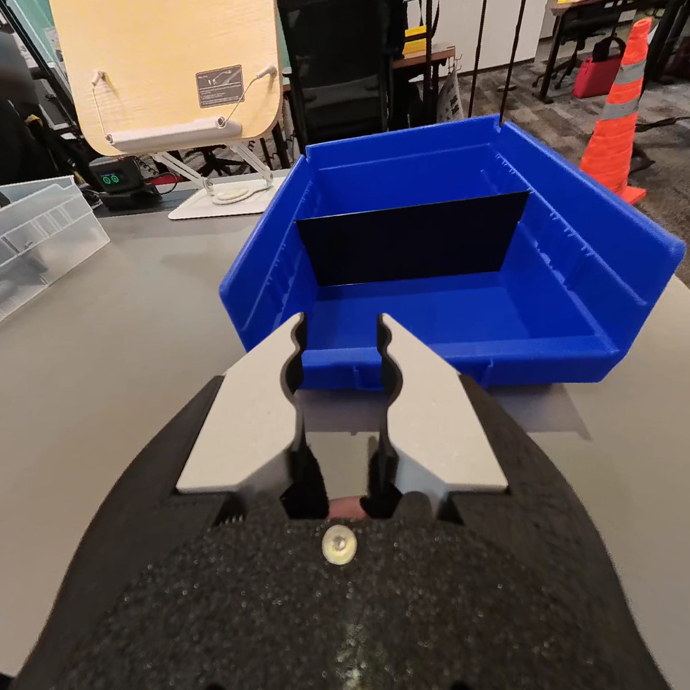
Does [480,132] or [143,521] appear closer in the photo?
[143,521]

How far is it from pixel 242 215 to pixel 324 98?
151.3 centimetres

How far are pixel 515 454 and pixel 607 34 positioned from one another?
5892mm

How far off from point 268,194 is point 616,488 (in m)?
0.604

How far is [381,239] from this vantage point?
26.8 centimetres

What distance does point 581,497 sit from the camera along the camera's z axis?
15.3 centimetres

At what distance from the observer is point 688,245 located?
1248mm

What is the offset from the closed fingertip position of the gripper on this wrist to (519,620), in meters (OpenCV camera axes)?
(0.026, 0.055, -0.111)

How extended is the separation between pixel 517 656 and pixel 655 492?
179 millimetres

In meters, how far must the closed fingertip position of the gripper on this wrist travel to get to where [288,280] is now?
0.101

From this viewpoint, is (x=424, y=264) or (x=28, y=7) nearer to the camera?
(x=424, y=264)

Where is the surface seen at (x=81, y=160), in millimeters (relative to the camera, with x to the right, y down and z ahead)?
(-1104, -772, 1211)

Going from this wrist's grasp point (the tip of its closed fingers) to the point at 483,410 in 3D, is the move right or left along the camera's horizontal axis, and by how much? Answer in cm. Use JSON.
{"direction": "right", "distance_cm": 3.9}

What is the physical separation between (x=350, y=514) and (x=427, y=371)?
0.115 metres

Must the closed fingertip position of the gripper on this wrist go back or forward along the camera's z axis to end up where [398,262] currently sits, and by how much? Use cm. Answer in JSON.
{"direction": "forward", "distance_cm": 13.5}

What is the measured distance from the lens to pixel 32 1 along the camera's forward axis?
150.89 inches

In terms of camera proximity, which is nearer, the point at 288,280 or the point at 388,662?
the point at 388,662

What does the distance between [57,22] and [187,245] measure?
0.351 metres

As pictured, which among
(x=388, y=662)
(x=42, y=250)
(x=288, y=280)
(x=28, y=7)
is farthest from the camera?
(x=28, y=7)

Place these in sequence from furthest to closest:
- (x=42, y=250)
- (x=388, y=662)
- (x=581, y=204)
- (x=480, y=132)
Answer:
1. (x=42, y=250)
2. (x=480, y=132)
3. (x=581, y=204)
4. (x=388, y=662)

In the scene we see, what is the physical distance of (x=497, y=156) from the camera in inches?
11.78

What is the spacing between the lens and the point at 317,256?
0.288m

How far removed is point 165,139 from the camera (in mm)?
414

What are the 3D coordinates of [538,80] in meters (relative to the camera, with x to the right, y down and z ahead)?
(2.515, -3.428, 3.755)

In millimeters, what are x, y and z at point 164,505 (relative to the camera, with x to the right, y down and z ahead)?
(-37, 33, 59)

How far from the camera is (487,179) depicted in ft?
1.054

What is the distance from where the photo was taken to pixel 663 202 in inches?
58.95
